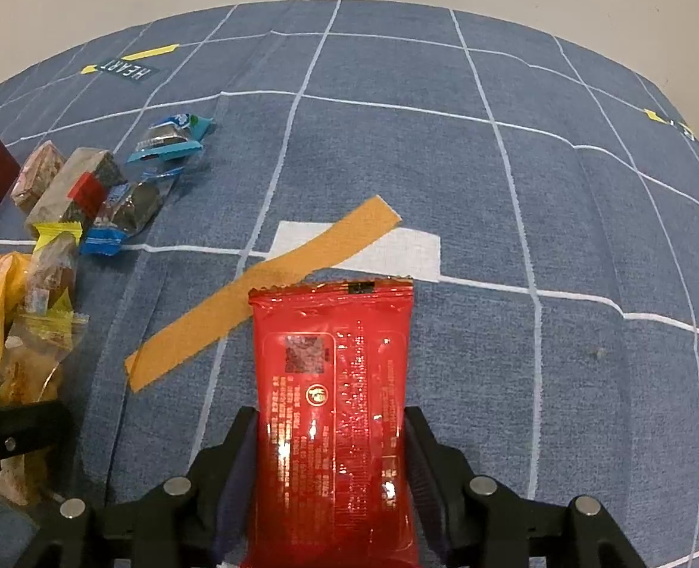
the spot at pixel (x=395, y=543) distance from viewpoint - 3.6 in.
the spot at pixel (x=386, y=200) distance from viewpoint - 6.7 in.
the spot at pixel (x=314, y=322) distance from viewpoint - 4.9 in.
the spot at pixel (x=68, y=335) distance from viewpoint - 5.2 in.
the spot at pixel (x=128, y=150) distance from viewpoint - 7.9 in.
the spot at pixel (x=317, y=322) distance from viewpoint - 4.9 in.
